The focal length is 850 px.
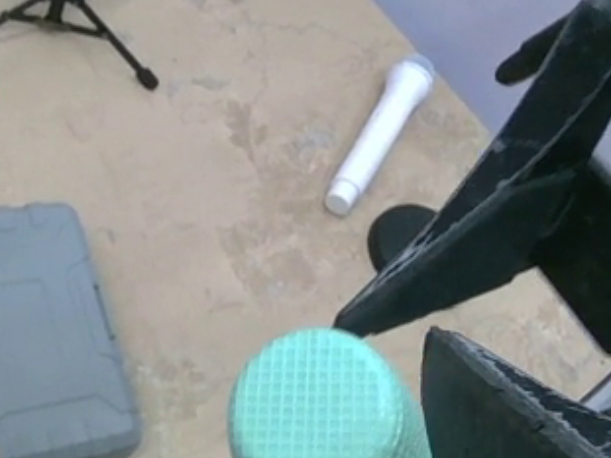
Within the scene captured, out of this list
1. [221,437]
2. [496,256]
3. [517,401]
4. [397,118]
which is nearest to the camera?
[517,401]

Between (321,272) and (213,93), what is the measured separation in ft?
0.695

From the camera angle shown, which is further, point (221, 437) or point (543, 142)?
point (221, 437)

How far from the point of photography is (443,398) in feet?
0.449

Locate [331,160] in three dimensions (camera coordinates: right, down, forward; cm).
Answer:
(2.3, -6.9, 84.5)

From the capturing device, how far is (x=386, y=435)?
0.168m

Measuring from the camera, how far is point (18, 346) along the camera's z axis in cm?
55.4

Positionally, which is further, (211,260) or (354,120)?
(354,120)

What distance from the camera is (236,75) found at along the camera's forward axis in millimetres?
853

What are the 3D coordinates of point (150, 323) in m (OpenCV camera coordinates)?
(-0.124, 0.075, 0.663)

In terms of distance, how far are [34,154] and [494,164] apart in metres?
0.535

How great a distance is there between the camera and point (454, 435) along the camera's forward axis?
0.429 ft

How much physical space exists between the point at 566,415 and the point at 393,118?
2.526 feet

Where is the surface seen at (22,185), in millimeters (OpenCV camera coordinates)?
(-235, -36, 678)

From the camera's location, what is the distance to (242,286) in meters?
0.720

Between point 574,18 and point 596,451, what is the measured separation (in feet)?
0.549

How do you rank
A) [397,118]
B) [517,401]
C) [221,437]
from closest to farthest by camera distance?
1. [517,401]
2. [221,437]
3. [397,118]

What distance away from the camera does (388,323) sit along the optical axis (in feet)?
0.858

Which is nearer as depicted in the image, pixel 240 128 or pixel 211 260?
pixel 211 260

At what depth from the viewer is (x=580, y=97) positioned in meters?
0.233

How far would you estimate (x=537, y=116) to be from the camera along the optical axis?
24.3cm

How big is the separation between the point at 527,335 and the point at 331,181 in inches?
9.22

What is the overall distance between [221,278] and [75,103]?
210mm
